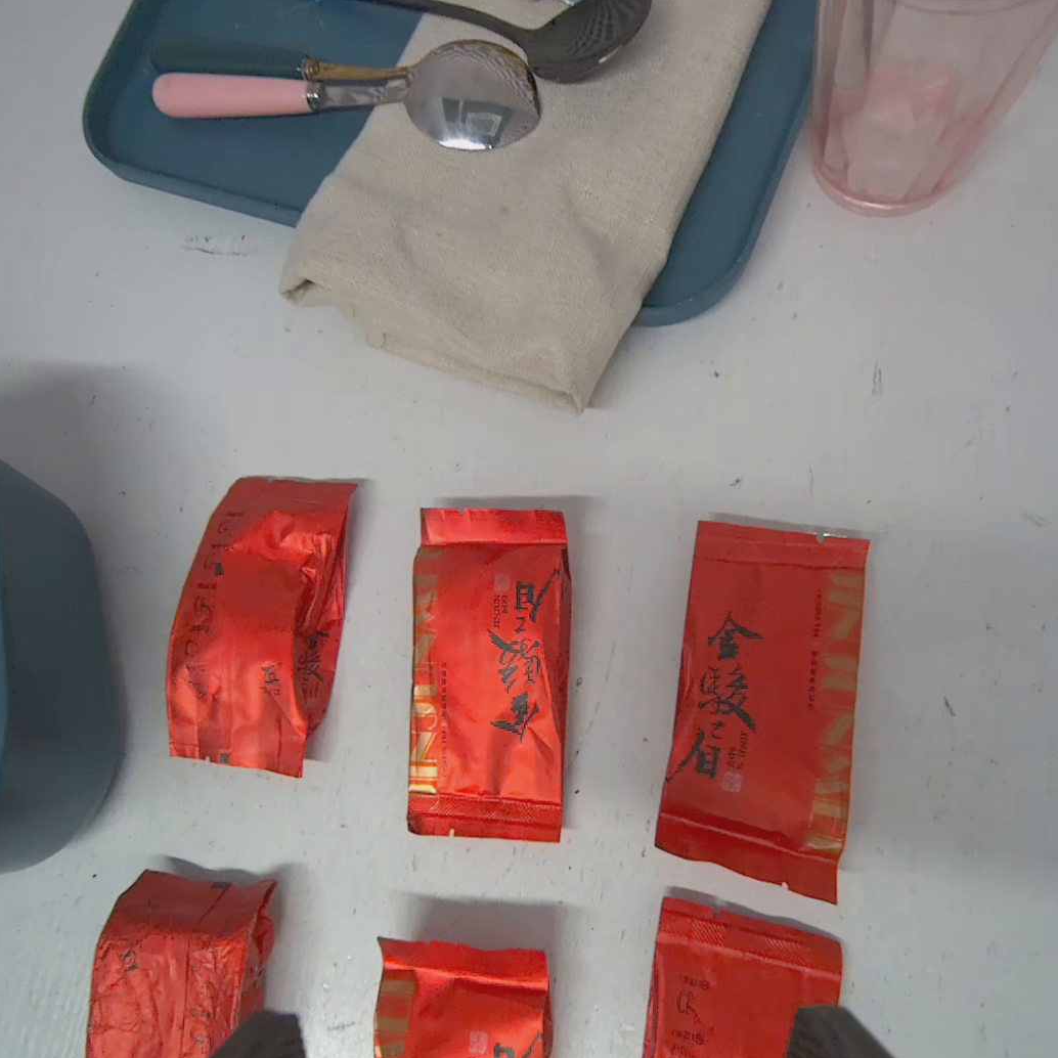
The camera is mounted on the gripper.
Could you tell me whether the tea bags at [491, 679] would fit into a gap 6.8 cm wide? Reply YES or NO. YES
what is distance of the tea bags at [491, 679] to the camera 22.6 cm.
